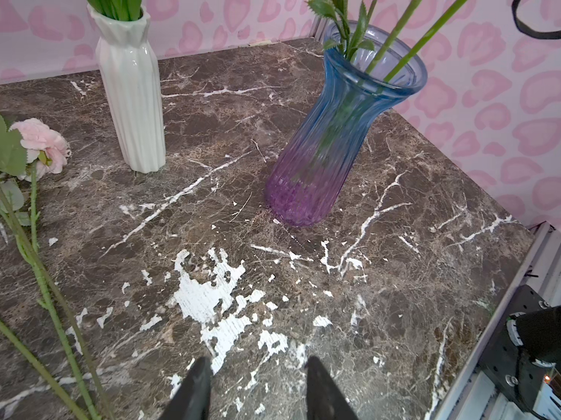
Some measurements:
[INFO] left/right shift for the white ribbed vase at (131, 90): 13.4 cm to the left
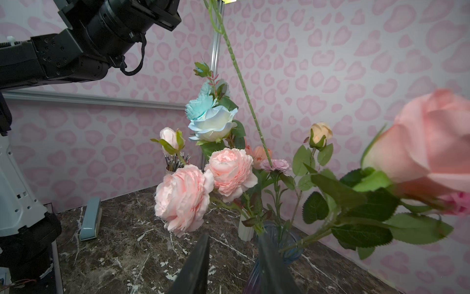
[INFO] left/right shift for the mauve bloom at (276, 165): 9.8 cm to the right
